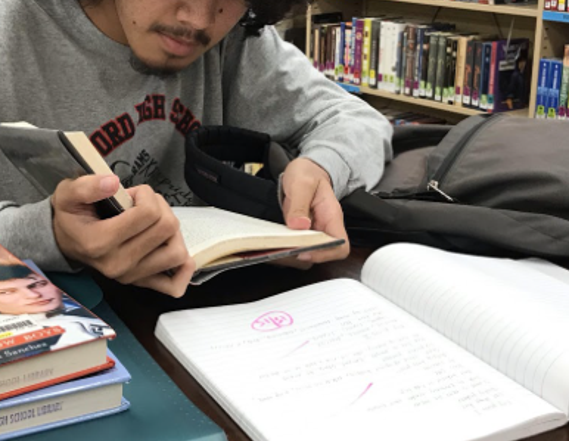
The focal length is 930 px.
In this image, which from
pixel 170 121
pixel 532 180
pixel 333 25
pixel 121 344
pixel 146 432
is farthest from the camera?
pixel 333 25

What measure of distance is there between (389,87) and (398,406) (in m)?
2.70

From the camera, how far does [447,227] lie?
1.08 meters

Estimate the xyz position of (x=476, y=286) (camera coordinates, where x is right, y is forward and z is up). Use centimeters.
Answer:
(17, 85, -6)

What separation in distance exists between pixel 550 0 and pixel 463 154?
1762mm

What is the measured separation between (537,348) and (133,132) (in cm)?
73

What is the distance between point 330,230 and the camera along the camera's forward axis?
105 centimetres

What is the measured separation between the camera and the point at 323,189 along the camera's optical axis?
1108 millimetres

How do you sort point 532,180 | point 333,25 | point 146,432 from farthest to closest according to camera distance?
point 333,25 > point 532,180 > point 146,432

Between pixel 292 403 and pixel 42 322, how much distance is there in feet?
0.64

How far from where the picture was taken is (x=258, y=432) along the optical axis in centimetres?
67

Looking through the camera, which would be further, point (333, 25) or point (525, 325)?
point (333, 25)

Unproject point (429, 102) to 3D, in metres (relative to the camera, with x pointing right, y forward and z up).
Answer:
(0.50, 3.19, 0.41)

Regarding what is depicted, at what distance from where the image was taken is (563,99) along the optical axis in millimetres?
2810

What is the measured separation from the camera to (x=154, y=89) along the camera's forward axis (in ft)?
4.33

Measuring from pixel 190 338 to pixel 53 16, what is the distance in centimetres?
62

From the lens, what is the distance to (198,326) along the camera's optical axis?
2.73 ft

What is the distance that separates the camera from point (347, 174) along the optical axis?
122 cm

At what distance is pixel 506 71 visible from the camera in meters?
2.98

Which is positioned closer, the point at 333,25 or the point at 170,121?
the point at 170,121

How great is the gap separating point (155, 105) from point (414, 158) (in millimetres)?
391

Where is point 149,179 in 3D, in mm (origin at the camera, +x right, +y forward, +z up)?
(-197, 1347, 61)

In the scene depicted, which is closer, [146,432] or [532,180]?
[146,432]
